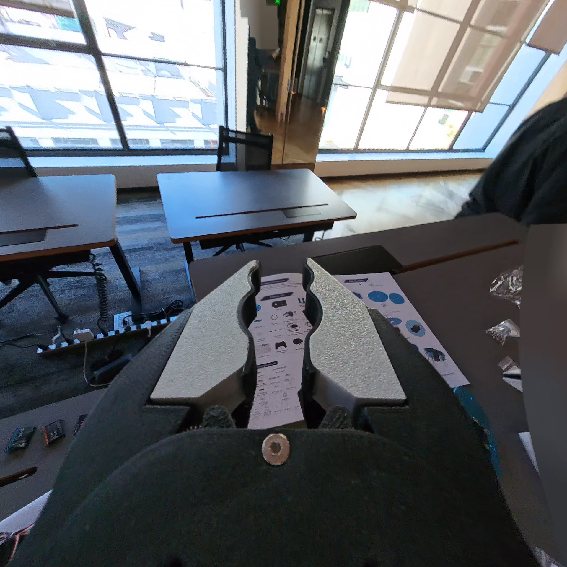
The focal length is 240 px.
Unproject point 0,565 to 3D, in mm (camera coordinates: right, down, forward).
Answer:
(-568, 565, 477)

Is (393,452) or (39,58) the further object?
(39,58)

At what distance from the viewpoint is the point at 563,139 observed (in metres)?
0.844

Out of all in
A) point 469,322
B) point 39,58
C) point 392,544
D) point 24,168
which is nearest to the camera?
point 392,544

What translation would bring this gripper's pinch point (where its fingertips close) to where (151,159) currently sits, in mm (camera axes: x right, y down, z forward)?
(-1549, -1441, 2649)

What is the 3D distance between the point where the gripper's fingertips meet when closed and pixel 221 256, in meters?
0.442

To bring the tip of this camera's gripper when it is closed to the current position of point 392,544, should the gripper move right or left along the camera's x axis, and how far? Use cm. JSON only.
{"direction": "right", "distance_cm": 1.8}

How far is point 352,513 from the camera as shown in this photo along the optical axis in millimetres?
42

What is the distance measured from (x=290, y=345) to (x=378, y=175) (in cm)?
475.5

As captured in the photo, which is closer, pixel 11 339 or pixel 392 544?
pixel 392 544

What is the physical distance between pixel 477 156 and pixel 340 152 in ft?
11.071

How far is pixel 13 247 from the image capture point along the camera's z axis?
102.7 centimetres

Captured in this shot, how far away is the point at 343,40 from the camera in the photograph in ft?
9.270

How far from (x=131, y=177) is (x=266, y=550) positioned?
11.138 ft

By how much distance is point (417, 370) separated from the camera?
71mm

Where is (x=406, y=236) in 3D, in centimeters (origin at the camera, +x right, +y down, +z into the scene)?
(38.7, -14.9, 75.0)

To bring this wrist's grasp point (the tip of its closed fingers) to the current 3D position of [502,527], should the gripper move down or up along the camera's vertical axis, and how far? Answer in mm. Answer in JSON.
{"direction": "down", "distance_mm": 59}

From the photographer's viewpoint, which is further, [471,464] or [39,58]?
[39,58]

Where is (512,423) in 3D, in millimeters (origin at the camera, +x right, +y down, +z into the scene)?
(377, 229, 391)

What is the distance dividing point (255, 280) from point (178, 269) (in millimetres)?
2193

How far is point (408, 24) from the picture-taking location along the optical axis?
2.952m

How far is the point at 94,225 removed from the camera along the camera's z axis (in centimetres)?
119.8

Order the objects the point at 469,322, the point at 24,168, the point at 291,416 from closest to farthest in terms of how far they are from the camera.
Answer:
the point at 291,416
the point at 469,322
the point at 24,168

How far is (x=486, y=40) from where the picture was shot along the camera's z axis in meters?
3.461

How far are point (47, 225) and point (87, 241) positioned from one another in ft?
0.802

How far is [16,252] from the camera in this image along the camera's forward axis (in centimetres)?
100.9

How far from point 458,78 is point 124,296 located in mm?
5519
